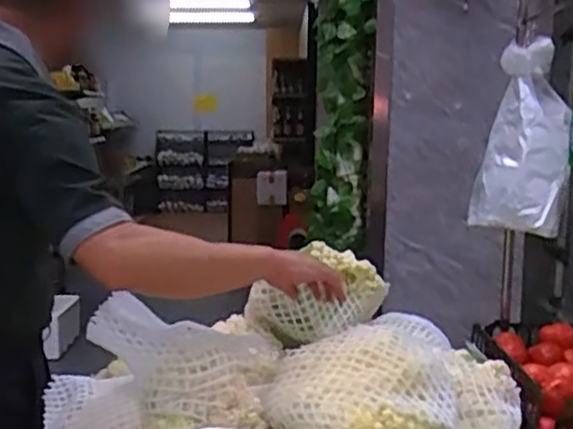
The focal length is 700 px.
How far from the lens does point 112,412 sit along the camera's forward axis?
3.088ft

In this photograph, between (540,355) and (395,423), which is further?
(540,355)

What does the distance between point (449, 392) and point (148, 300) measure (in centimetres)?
42.1

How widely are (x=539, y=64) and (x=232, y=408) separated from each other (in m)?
0.816

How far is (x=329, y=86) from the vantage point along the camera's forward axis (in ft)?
7.553

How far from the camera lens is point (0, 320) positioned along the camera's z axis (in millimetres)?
1026

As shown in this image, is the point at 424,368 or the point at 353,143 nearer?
the point at 424,368

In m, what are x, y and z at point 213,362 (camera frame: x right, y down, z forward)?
(-0.096, 0.193, 0.919)

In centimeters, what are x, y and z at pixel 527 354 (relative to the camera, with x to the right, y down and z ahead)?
(46.0, 26.6, 135.5)

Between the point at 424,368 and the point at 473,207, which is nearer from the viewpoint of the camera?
the point at 424,368

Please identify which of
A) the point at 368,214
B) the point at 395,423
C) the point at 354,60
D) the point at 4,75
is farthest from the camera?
the point at 368,214

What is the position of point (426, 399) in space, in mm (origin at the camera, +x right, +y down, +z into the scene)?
(179, 237, 906)

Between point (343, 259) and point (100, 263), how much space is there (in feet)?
1.569

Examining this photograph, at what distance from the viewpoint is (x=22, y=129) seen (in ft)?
3.003

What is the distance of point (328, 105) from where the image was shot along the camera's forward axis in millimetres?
2355

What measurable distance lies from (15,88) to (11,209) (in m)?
0.172

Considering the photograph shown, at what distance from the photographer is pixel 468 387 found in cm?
99.8

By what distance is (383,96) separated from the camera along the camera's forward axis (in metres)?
2.319

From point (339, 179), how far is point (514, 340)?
1195 mm

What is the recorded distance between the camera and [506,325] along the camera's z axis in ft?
4.725

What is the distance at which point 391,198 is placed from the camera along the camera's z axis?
7.795 feet

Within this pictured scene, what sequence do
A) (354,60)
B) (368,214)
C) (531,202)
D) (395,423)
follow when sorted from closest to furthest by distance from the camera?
(395,423), (531,202), (354,60), (368,214)

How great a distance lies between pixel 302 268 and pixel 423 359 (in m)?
0.211
